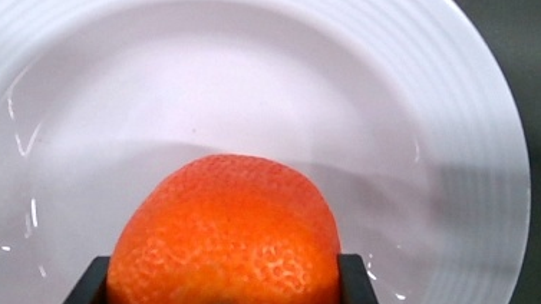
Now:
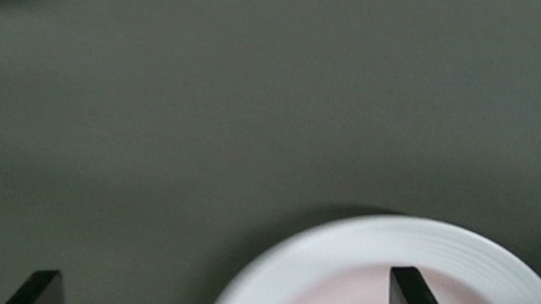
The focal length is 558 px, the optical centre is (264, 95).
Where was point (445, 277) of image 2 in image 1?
[280, 15]
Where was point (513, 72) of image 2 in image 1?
out of view
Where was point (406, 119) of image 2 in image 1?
out of view
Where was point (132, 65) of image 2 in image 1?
out of view
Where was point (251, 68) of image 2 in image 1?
out of view
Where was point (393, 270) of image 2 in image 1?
on the gripper
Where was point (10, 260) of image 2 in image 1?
out of view
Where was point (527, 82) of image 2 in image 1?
out of view
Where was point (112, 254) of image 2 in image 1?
out of view
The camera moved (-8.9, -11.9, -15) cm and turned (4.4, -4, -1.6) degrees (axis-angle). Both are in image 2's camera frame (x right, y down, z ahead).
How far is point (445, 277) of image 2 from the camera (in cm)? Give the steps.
Same point in image 1: (280, 15)
Lens distortion: small
Without the rotation = (280, 15) rotated by (-4.4, 4, 1.6) degrees = (320, 59)
Shift in y = 59 - 277 = -218 px
Pixels from centre = 59 - 95 = -36 px
Depth = (focal length × move down - pixels from centre × move ahead) / shift = (558 × (-11.9) - (-36) × (-15)) / (-218) = (-6640.2 - 540) / (-218) = -7180.2 / (-218) = 32.9 cm
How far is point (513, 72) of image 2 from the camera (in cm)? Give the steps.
Same point in image 1: out of view, so can't triangulate
Depth ≈ 32.4 cm
